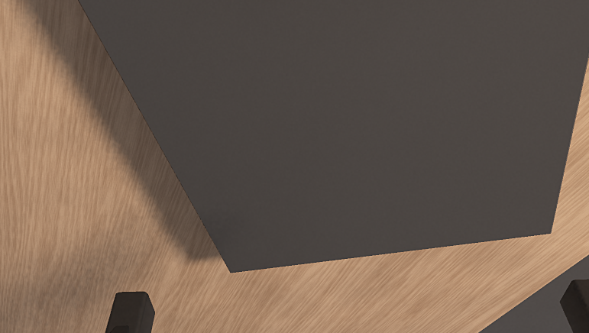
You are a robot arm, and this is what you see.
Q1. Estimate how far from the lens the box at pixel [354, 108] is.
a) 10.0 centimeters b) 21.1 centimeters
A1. b) 21.1 centimeters

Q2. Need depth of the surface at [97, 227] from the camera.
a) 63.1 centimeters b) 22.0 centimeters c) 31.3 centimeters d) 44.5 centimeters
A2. c) 31.3 centimeters

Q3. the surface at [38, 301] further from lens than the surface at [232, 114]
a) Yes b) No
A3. a) Yes

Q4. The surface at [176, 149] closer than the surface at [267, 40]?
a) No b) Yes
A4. a) No

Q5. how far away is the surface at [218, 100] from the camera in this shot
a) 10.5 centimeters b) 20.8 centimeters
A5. b) 20.8 centimeters

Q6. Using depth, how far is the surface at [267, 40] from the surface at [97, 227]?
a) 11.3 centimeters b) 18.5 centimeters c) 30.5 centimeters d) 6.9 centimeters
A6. b) 18.5 centimeters

